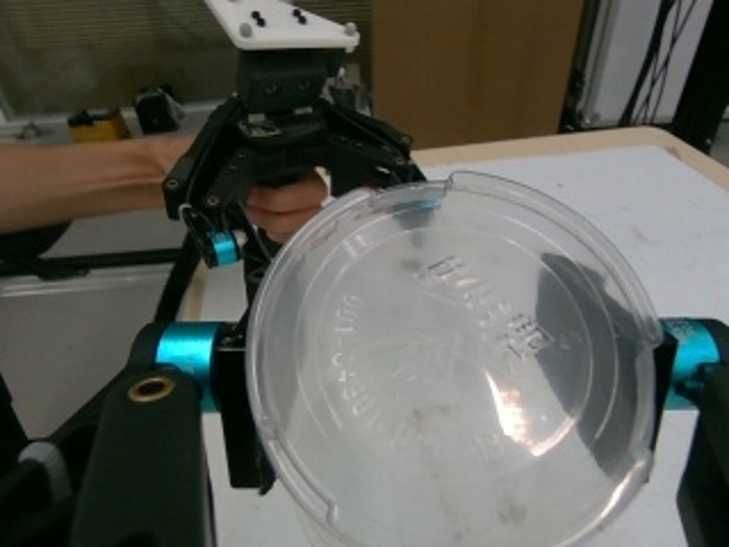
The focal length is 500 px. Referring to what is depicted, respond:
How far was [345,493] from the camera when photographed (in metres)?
0.076

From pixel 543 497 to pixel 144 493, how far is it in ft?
0.189

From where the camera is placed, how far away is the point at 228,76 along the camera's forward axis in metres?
2.218

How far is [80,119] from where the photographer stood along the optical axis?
203.9 cm

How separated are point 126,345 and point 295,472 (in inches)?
49.43

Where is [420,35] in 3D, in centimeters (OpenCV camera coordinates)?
(19.5, -83.0, 171.6)

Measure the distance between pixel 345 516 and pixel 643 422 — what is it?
0.048 metres

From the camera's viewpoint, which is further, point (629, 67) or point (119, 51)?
point (119, 51)

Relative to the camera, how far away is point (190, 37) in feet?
6.896

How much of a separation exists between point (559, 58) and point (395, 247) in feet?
6.575

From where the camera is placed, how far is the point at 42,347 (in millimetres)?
1200

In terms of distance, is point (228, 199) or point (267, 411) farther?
point (228, 199)

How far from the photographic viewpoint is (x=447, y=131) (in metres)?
1.937

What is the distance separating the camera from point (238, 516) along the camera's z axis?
252 mm

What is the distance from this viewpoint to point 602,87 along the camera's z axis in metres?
1.853

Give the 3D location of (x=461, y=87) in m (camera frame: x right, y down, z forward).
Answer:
(0.361, -0.692, 1.836)

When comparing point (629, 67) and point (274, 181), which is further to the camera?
point (629, 67)

